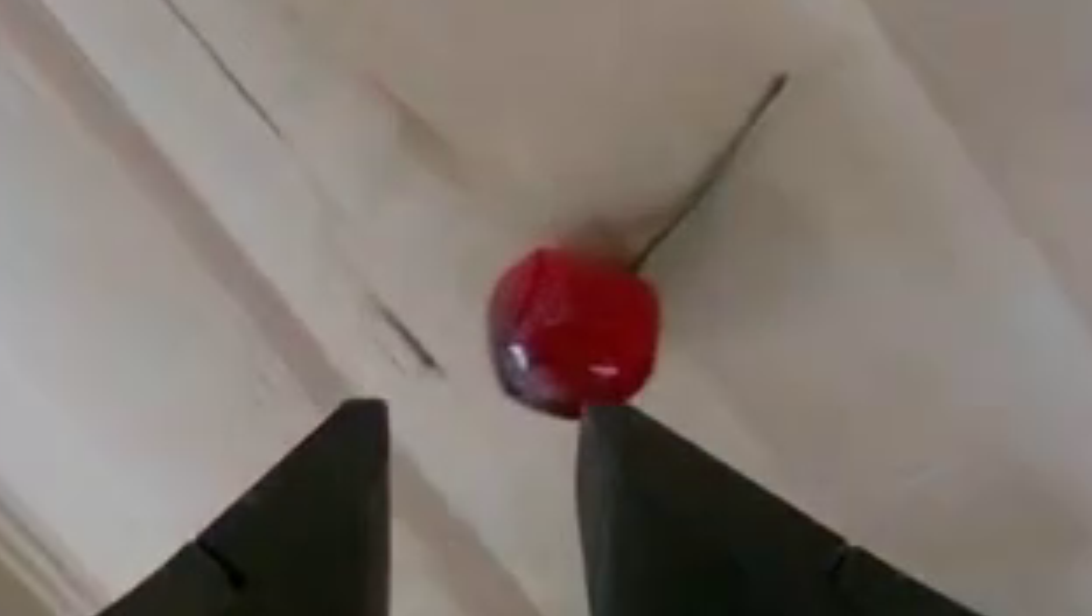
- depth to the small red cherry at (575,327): 15 cm
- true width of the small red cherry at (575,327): 2 cm
